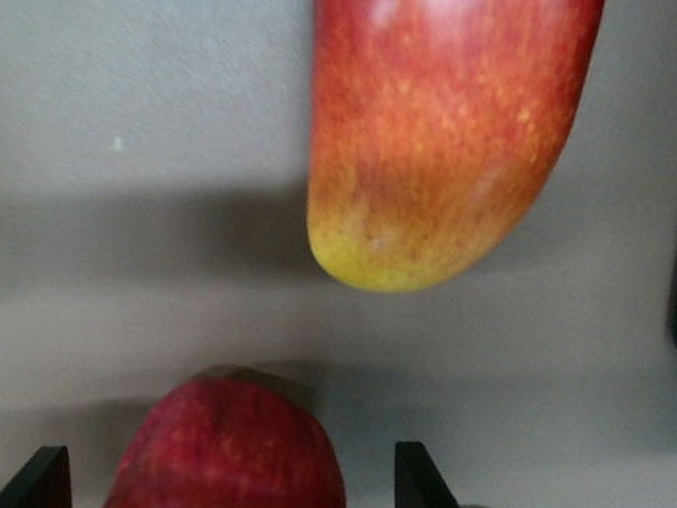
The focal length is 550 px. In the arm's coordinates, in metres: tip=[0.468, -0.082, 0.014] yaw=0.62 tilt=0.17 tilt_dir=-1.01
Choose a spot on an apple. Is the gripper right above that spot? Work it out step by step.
Apple: at (221, 485)
Where the gripper would land: (235, 456)
Gap right in the picture ≈ -0.001 m
Gap up in the picture ≈ 0.012 m, ignoring height (the point only appears below the landing spot because of the viewpoint)
Picture right, in the arm's axes = (cos(yaw), sin(yaw)) = (cos(0.62), sin(0.62)) = (0.814, 0.581)
Picture up, in the arm's axes = (-sin(yaw), cos(yaw)) = (-0.581, 0.814)
Move = gap right × picture right + gap up × picture up = -0.001 × (0.814, 0.581) + 0.012 × (-0.581, 0.814) = (-0.008, 0.009) m
Target = tip + move = (0.468, -0.082) + (-0.008, 0.009) = (0.460, -0.073) m
Length of the move = √((-0.008)² + 0.009²) = 0.012 m
Lined up (within 0.02 m)? 0.012 < 0.02, so yes
